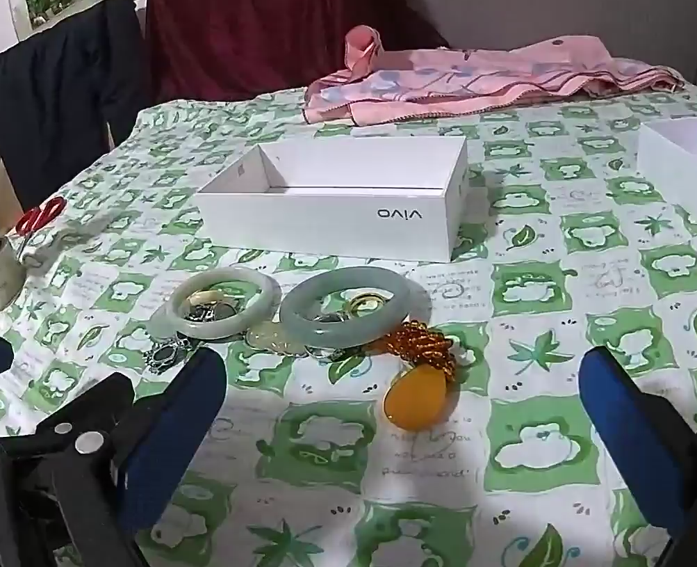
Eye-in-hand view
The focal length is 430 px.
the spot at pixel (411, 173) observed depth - 12.6in
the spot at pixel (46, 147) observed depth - 31.9in
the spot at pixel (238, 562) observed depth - 5.3in
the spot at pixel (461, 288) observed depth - 9.2in
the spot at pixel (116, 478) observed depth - 2.6in
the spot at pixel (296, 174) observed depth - 13.5in
